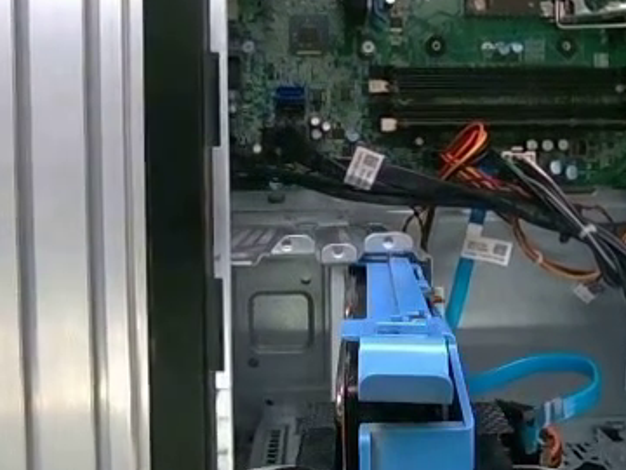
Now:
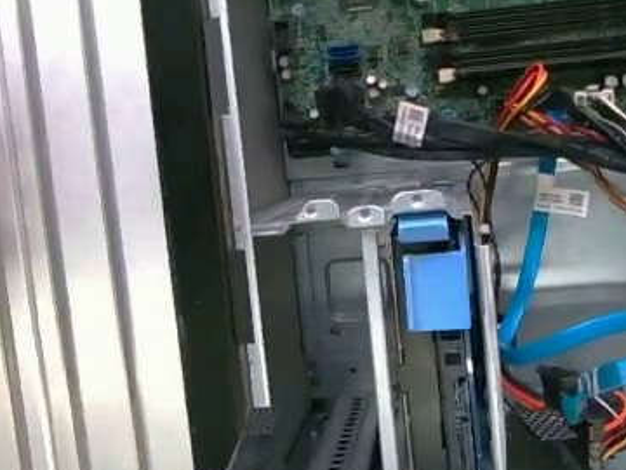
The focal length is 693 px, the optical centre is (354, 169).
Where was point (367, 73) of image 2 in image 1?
[311, 115]
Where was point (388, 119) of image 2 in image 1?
[341, 161]
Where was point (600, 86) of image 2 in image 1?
[523, 148]
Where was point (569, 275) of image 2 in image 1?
[479, 319]
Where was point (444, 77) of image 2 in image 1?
[386, 126]
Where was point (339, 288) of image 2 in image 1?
[263, 320]
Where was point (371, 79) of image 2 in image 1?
[315, 120]
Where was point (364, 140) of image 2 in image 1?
[314, 179]
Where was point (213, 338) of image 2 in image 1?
[184, 364]
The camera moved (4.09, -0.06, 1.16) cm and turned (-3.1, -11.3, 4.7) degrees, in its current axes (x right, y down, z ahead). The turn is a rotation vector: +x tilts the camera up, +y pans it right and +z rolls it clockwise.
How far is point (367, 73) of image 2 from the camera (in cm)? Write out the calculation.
Same point in image 1: (311, 115)
Lens distortion: small
With the camera's turn undone = (311, 115) rotated by (3.1, 11.3, -4.7) degrees = (442, 75)
Shift in x = 442 - 367 = 75 px
Pixels from centre = 442 - 354 = 88 px
Depth = (focal length * move right - pixels from centre * move ahead) / shift = (693 * 4.09 - 88 * 1.16) / 75 = (2834.37 - 102.08) / 75 = 2732.29 / 75 = 36.4 cm
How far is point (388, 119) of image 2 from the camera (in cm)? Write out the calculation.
Same point in image 1: (341, 161)
Lens distortion: small
With the camera's turn undone = (341, 161) rotated by (3.1, 11.3, -4.7) degrees = (477, 118)
Shift in x = 477 - 388 = 89 px
Pixels from centre = 477 - 354 = 123 px
Depth = (focal length * move right - pixels from centre * move ahead) / shift = (693 * 4.09 - 123 * 1.16) / 89 = (2834.37 - 142.68) / 89 = 2691.69 / 89 = 30.2 cm
